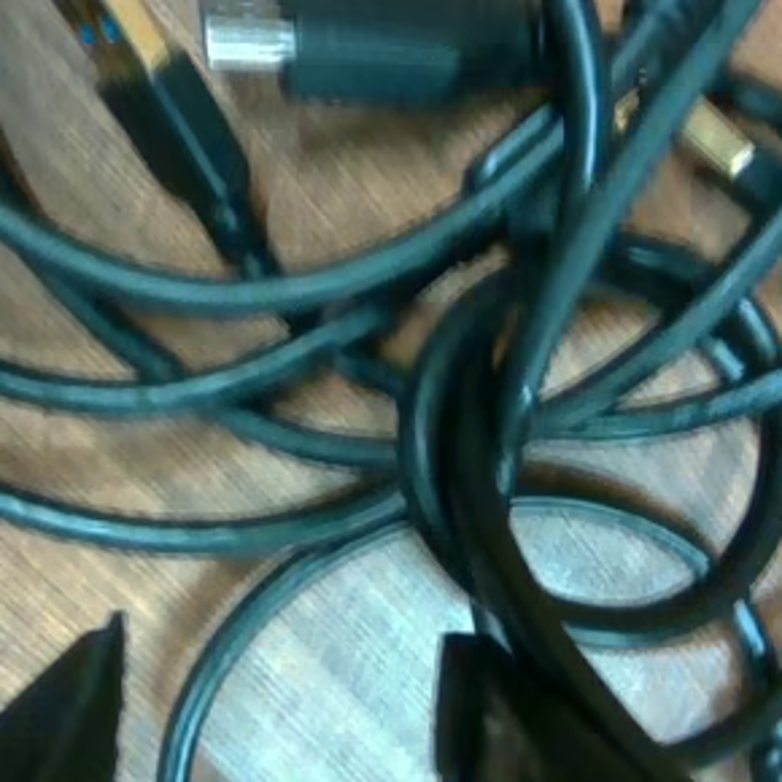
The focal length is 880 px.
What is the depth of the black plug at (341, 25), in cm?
11.3
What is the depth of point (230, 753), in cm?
15.1
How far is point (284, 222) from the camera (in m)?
0.126
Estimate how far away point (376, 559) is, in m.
0.144
